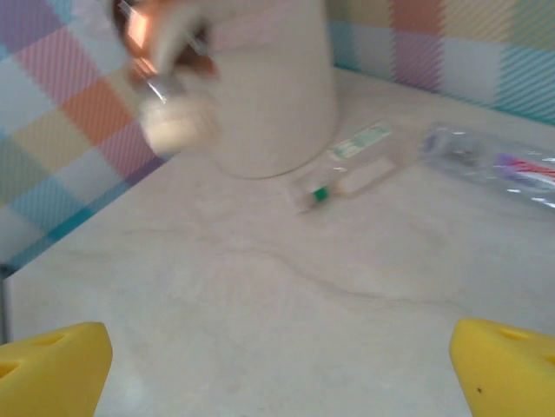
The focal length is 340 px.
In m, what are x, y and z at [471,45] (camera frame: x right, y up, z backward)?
(0.259, 0.218, -0.455)

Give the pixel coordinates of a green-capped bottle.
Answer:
[346,172]

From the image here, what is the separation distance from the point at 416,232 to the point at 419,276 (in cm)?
5.6

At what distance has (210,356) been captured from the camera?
0.361 m

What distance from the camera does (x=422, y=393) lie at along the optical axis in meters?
0.283

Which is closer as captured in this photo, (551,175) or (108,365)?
(108,365)

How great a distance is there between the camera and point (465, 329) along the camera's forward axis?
0.087 m

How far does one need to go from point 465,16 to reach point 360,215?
29.2 cm

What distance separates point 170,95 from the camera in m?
0.135

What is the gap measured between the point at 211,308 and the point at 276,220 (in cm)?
14.1

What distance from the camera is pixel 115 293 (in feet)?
1.522

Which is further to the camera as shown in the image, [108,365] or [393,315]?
[393,315]

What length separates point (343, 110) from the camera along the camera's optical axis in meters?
0.570

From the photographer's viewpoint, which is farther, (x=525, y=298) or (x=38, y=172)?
(x=38, y=172)

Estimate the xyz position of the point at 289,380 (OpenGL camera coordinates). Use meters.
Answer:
(0.012, -0.163, -0.322)

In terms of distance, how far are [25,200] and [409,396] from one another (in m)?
0.649

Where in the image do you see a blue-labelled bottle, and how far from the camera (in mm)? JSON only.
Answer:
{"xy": [495, 160], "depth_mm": 351}

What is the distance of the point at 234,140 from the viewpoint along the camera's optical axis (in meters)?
0.464

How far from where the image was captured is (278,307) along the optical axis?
14.75 inches
